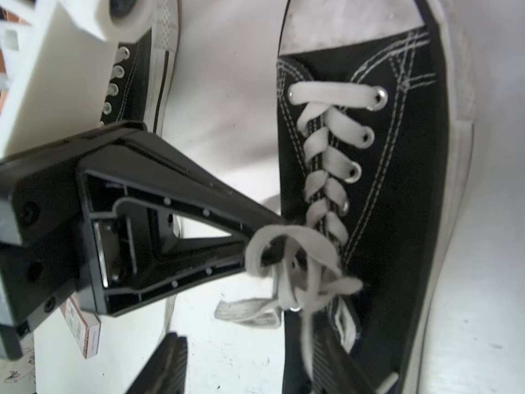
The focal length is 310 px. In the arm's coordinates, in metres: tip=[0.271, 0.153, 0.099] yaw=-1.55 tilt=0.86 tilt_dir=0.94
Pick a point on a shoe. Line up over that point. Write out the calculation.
Shoe: pixel (374, 94)
Going straight down, the gripper lands at: (331, 298)
Offset right in the image ~ 0.017 m
Offset up in the image ~ 0.084 m
Image right, in the arm's axes = (cos(yaw), sin(yaw)) = (cos(-1.55), sin(-1.55)) = (0.021, -1.000)
Image up, in the arm's axes = (-sin(yaw), cos(yaw)) = (1.000, 0.021)
Move = offset right * image right + offset up * image up = 0.017 * (0.021, -1.000) + 0.084 * (1.000, 0.021) = (0.084, -0.015) m
Goal = tip + move = (0.271, 0.153) + (0.084, -0.015) = (0.355, 0.138) m
Length of the move = sqrt(0.084**2 + (-0.015)**2) = 0.085 m
Lined up before the move (within 0.02 m)? 0.085 >= 0.02, so no
